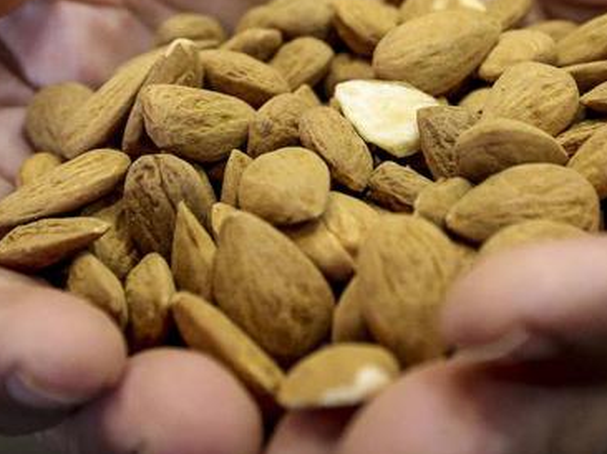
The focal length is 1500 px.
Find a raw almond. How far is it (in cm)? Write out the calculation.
Position in the image: (524, 201)
Opposite edges: (448, 212), (594, 189)
Span in the image = sqrt((594 - 448)^2 + (212 - 189)^2) = 148 px
Physical span ≈ 2.4 cm
Depth = focal length * physical span / span in the image = 1500 * 2.4 / 148 = 24.3 cm
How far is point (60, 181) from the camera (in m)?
0.269
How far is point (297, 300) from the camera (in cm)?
23.6
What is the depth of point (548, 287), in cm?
20.3
